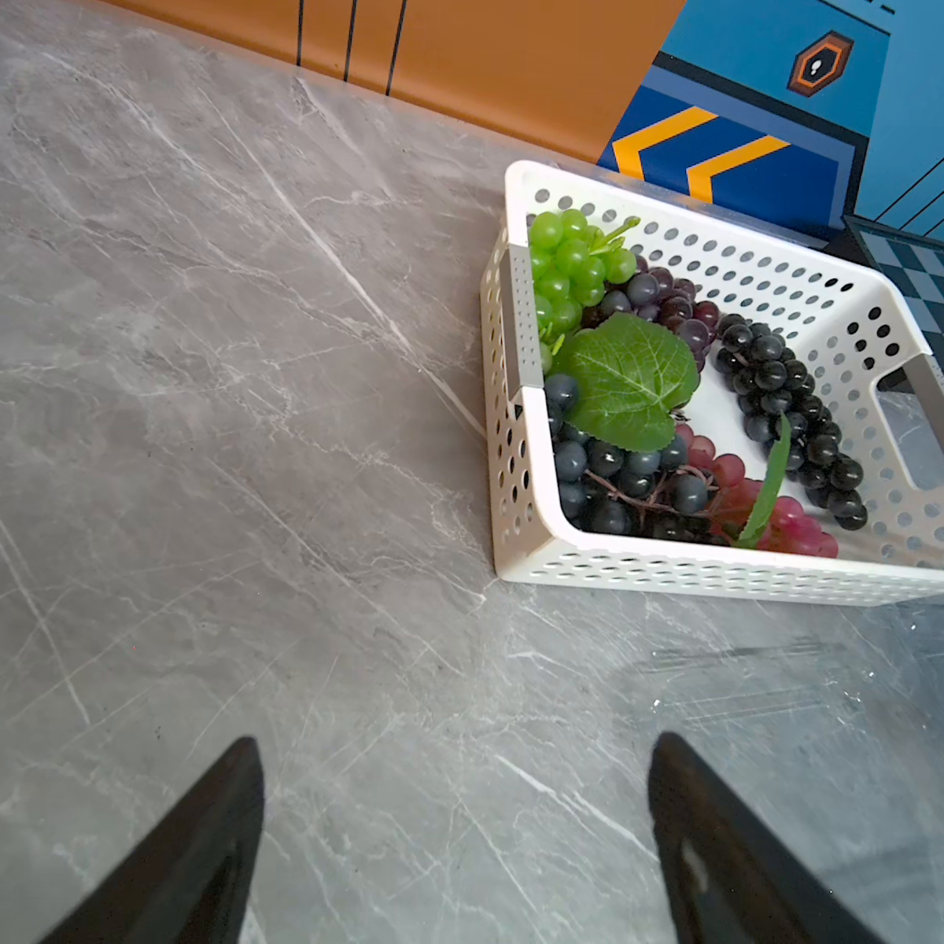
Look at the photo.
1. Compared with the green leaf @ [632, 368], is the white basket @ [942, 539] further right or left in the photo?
Right.
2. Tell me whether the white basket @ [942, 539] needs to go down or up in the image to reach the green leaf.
Up.
